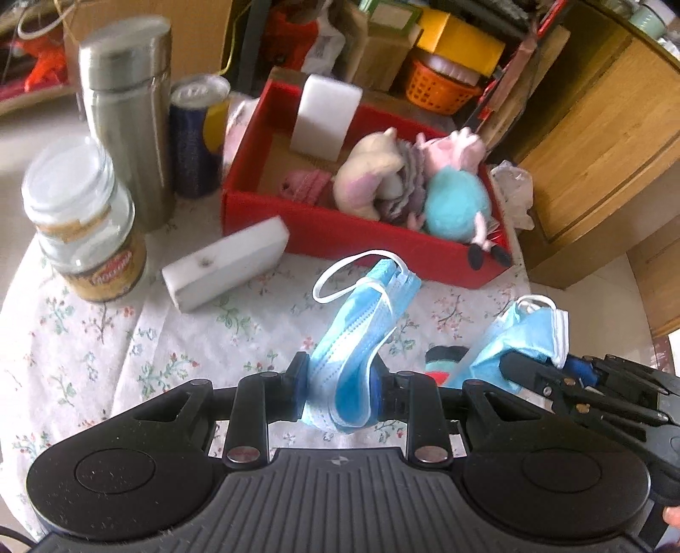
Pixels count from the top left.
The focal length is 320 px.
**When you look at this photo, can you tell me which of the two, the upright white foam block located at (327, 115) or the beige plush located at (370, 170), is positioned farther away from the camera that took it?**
The upright white foam block.

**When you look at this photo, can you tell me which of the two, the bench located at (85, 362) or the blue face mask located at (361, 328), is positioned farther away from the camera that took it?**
The bench.

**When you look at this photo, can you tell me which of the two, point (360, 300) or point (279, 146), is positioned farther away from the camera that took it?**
Point (279, 146).

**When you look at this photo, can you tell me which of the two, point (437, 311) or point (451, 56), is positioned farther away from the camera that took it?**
Point (451, 56).

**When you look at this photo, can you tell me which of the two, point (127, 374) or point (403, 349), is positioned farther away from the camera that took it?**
Point (403, 349).

